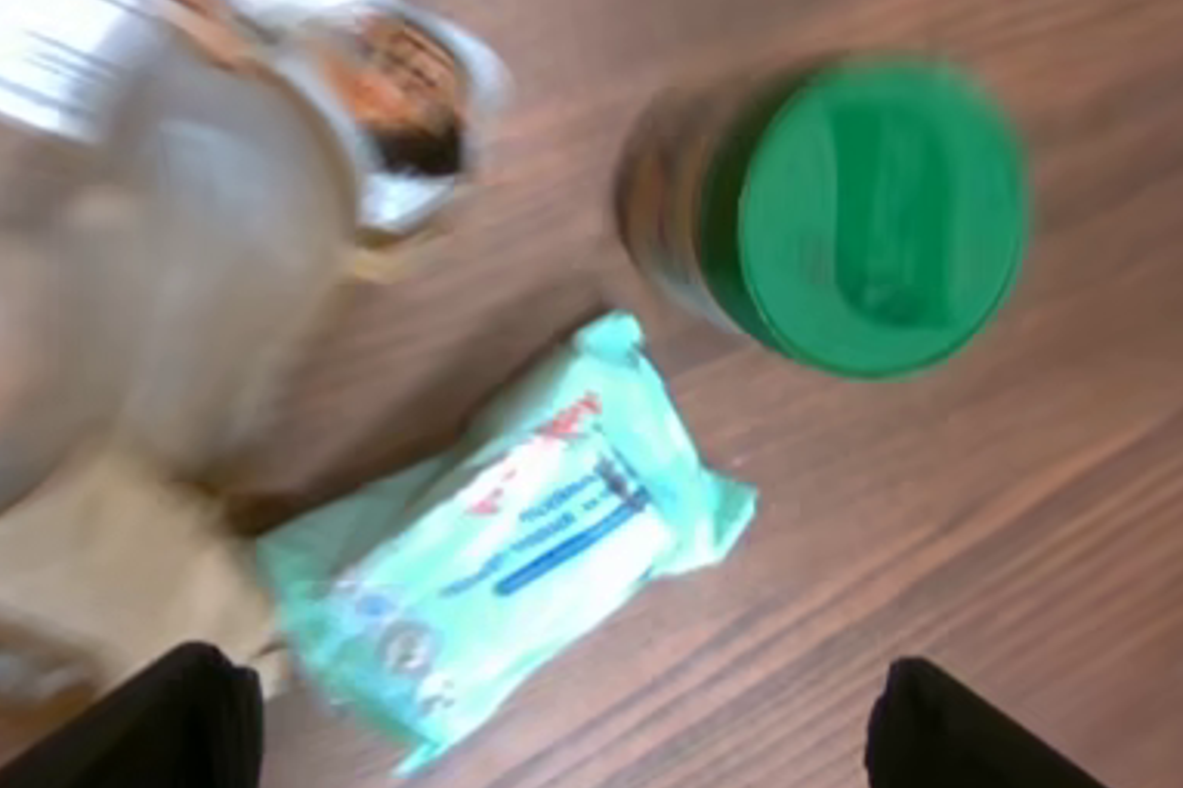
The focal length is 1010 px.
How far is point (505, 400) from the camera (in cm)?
26.6
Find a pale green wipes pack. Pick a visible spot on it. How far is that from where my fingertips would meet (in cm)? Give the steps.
Where the fingertips would meet: at (546, 705), depth ~ 9.5 cm
Pale green wipes pack: at (452, 573), depth ~ 25.6 cm
Ahead = object depth - fingertip depth = 25.6 - 9.5 = 16.1 cm
Right of the fingertips ~ -2.6 cm
Down from the fingertips ~ 2.3 cm
Total distance = sqrt(ahead**2 + right**2 + down**2) = sqrt(16.1**2 + (-2.6)**2 + 2.3**2) = 16.5 cm
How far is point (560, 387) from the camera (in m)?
0.254
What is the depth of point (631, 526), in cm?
26.0
